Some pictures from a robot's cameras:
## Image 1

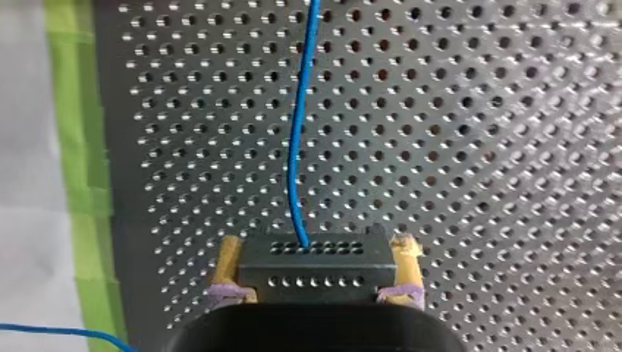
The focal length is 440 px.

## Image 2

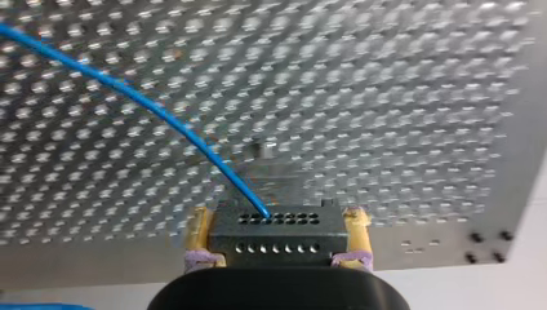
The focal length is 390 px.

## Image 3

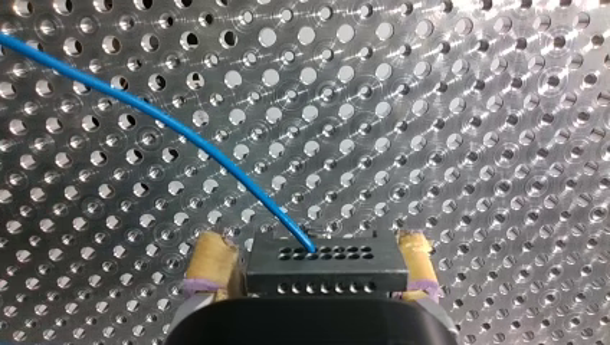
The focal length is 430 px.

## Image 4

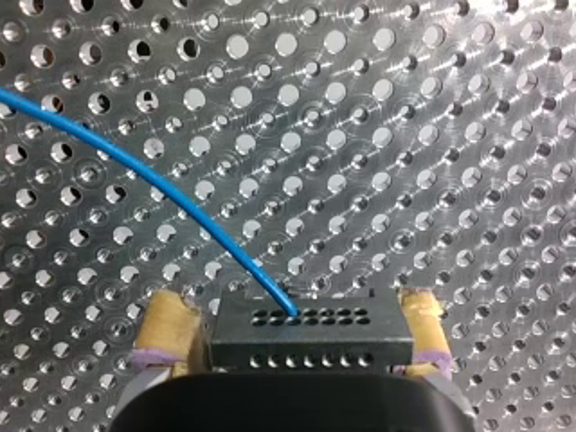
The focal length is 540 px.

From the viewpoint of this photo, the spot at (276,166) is 25.4 centimetres away.
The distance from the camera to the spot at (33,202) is 25.3 centimetres.
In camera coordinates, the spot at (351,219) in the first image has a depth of 35.7 centimetres.
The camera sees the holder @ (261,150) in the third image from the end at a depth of 32.9 centimetres.
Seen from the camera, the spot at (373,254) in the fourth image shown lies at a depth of 27.1 centimetres.
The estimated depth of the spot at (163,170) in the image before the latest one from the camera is 25.4 centimetres.
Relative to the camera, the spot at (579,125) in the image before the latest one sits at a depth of 25.5 centimetres.
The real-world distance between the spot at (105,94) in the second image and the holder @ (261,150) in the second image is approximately 12.9 centimetres.
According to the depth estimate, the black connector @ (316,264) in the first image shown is 11.4 centimetres from the camera.
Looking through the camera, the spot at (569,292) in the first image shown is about 35.3 centimetres away.
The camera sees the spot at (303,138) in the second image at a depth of 32.6 centimetres.
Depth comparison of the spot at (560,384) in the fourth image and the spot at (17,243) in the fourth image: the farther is the spot at (560,384) in the fourth image.
